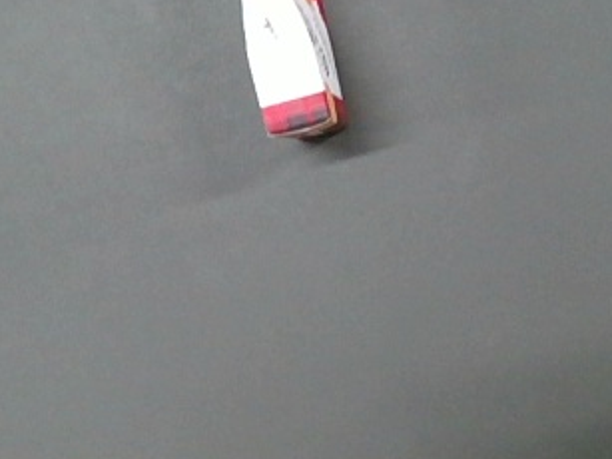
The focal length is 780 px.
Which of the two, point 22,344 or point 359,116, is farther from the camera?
point 22,344

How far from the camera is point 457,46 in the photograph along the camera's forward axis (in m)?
0.568

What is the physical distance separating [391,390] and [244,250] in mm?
156

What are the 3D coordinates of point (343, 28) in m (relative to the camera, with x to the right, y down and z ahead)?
(0.028, -0.145, 0.576)

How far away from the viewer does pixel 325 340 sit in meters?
0.592

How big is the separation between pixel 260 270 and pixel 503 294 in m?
0.185

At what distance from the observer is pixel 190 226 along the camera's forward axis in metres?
0.598

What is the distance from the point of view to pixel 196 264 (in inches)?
23.58

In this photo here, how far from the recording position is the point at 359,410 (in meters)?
0.593

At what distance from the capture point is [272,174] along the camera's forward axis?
1.929 feet

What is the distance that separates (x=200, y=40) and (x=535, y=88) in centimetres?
24.8

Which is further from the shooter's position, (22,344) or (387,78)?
(22,344)

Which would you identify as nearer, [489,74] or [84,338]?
[489,74]

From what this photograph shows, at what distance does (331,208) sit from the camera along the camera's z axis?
585mm

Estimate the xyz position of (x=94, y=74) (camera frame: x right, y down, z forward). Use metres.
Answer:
(-0.158, -0.114, 0.599)

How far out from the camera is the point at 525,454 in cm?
58.2

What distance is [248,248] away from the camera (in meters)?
0.594

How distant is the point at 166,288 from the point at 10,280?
125mm

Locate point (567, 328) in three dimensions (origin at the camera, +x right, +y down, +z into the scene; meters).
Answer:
(0.198, 0.075, 0.571)

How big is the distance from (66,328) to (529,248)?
363mm
